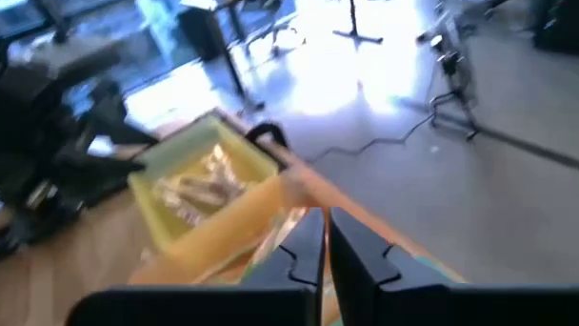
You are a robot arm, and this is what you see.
depth from camera for the point at column 423, row 211
Say it as you would aloud. -> one hundred thirty-eight centimetres
Could you check which is nearer to the camera, the point at column 323, row 173 or the point at column 189, row 191? -> the point at column 189, row 191
From the camera, how far is the point at column 537, row 122? Say it as you would aloud. -> one hundred sixty-one centimetres
distance from camera to the point at column 66, row 232? Say it as you would aloud. -> fifty-six centimetres
Which is the closer of the two, the point at column 183, row 78 or the point at column 115, row 244? -> the point at column 115, row 244
